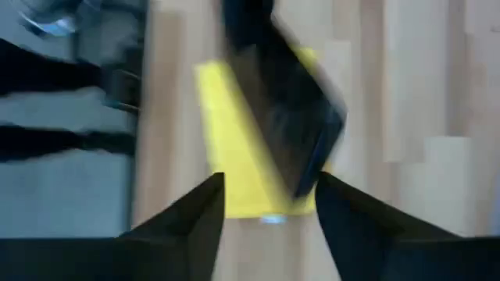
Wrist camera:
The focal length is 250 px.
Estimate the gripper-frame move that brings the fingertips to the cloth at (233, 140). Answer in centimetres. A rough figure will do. left 3 centimetres, down 6 centimetres, forward 22 centimetres
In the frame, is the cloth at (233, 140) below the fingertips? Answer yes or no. no
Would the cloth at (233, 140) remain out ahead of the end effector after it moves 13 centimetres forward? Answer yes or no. yes
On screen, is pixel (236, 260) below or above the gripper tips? below
